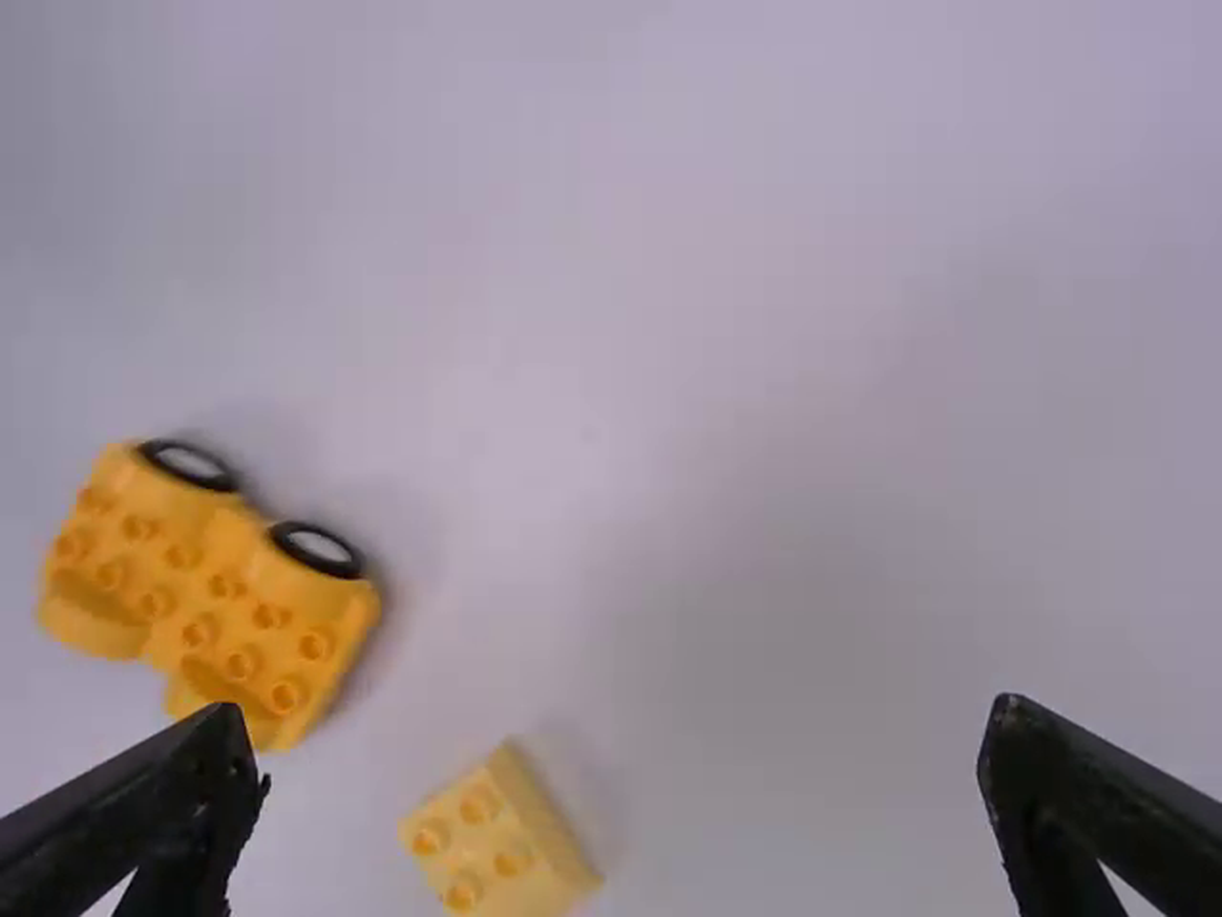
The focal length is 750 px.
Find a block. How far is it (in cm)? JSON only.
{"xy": [167, 574], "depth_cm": 21.0}
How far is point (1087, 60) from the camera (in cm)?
19.7
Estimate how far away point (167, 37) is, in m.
0.23
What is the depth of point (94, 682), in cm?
23.7
